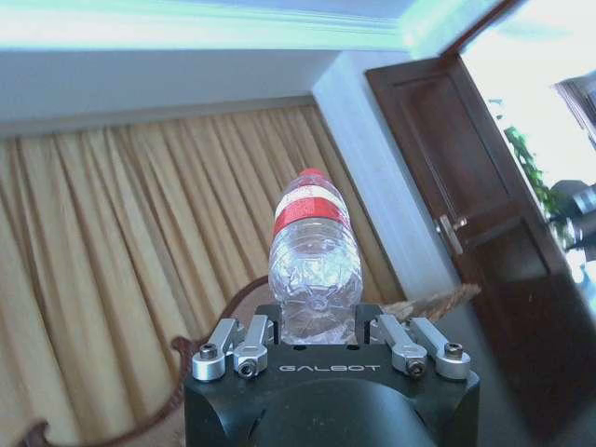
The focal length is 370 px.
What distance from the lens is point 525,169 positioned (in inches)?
101.35

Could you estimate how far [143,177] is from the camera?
2.36 metres

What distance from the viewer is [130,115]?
7.579 ft

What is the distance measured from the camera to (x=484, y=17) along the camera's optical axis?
2.35 meters

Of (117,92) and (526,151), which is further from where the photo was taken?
(526,151)

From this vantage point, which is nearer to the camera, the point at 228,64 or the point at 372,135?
the point at 228,64

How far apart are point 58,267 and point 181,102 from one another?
47.19 inches

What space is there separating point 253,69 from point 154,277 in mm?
1383

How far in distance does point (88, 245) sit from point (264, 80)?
4.851 feet

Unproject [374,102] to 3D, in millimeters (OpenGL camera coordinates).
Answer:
(479, 795, -2325)

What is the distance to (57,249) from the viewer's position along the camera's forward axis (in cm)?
199.8

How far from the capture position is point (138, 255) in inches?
85.16

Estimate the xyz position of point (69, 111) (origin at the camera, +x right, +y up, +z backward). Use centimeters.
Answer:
(-123.7, 62.9, -196.0)

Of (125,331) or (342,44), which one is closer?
(125,331)

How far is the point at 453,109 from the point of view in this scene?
2.42 m

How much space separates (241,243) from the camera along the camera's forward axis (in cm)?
255.4

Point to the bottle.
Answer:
[315, 261]

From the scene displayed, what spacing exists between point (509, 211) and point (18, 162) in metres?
2.95
